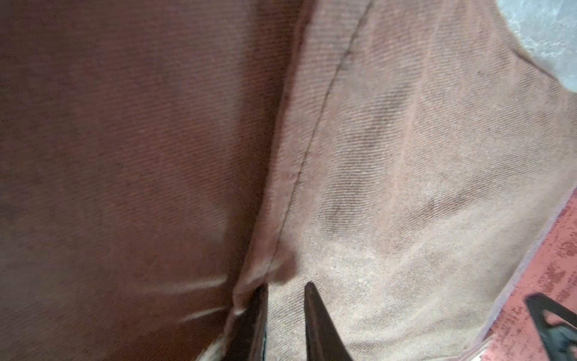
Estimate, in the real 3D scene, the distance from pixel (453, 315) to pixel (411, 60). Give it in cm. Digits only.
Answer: 22.7
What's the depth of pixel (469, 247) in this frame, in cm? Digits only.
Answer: 15.5
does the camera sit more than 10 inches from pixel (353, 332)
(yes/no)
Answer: no
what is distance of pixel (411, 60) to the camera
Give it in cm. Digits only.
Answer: 7.5
